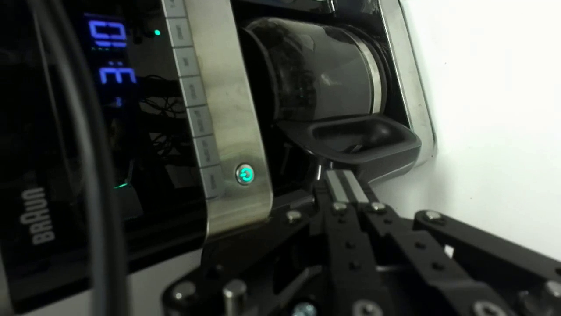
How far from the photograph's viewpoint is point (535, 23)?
10.76 inches

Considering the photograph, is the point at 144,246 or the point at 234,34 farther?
the point at 234,34

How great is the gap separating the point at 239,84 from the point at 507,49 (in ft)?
0.834

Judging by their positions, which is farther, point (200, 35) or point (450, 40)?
point (450, 40)

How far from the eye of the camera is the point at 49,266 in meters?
0.125

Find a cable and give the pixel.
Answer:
[88, 145]

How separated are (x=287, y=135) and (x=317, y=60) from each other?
0.087 meters

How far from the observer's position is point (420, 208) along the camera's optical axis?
357mm

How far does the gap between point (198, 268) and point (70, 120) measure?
0.090 m

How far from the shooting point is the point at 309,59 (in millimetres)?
266

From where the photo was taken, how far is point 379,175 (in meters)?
0.235

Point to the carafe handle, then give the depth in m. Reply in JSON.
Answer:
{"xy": [355, 136], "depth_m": 0.281}

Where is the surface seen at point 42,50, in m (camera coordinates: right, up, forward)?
(-0.098, 0.044, 0.133)

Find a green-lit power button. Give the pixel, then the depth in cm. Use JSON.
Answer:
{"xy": [245, 174], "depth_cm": 18.2}

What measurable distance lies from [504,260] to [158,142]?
0.482 feet

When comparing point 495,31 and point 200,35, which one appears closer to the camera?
point 200,35

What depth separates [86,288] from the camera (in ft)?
0.454

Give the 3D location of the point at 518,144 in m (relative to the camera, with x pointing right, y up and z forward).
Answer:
(0.213, 0.013, 0.289)

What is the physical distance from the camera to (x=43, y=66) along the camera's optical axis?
5.18 inches

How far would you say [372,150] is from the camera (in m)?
0.236
